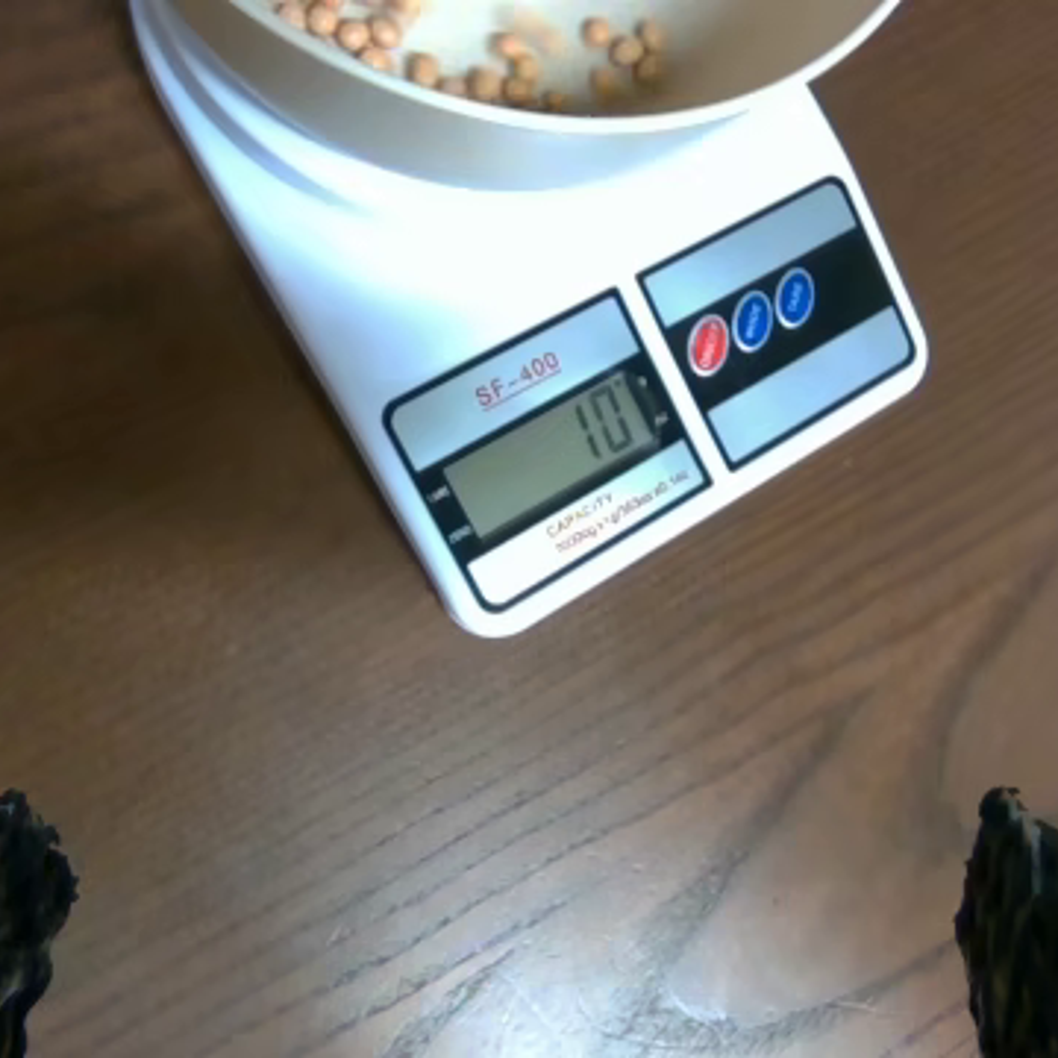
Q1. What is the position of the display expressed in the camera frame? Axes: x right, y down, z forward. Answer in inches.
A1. (0.6, -0.9, 9.1)

